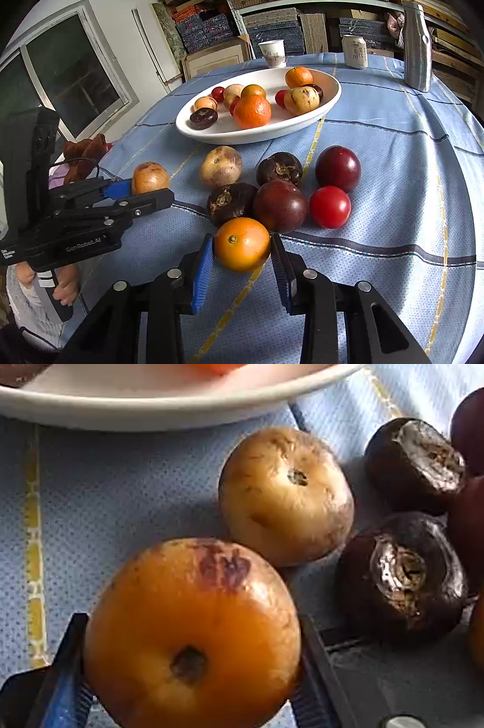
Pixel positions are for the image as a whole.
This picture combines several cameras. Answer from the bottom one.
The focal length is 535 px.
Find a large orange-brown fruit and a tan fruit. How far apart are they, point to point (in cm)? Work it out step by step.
Large orange-brown fruit: at (193, 642), depth: about 9.2 cm
Tan fruit: at (286, 494), depth: about 15.4 cm
Offset in the image plane: about 3.8 cm
Depth offset = 15.4 - 9.2 = 6.2 cm
Straight-line distance = sqrt(offset in the image plane^2 + depth offset^2) = sqrt(3.8^2 + 6.2^2) = 7.3 cm
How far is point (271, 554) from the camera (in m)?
0.16
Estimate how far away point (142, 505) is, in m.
0.18
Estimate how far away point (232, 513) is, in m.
0.16
